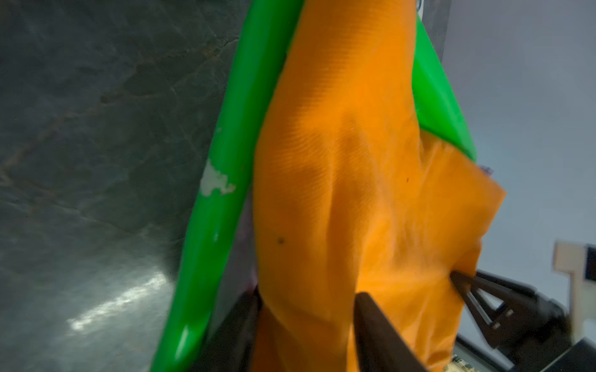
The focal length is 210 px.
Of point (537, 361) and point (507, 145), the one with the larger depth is point (507, 145).
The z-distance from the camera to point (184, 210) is 0.16 meters.
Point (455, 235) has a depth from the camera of 0.25 meters.
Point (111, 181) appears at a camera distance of 0.13 meters.
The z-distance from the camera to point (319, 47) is 0.06 meters.
